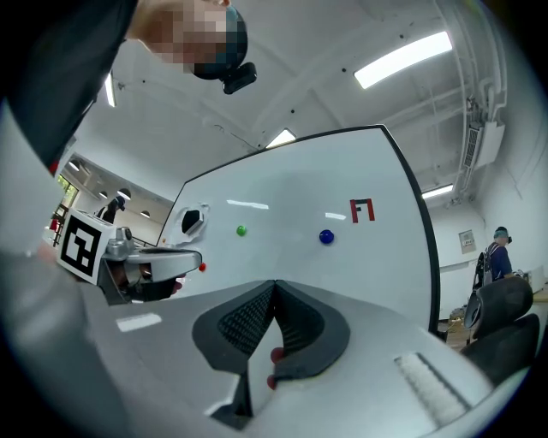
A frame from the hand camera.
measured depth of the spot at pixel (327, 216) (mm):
281
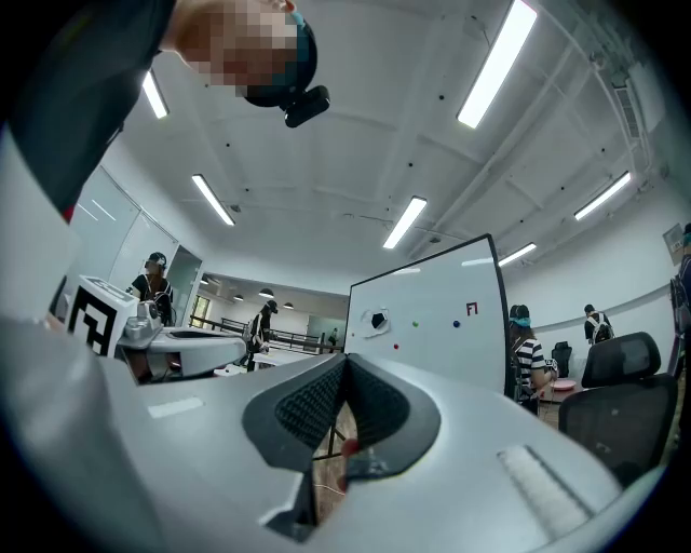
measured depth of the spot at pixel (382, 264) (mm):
4458
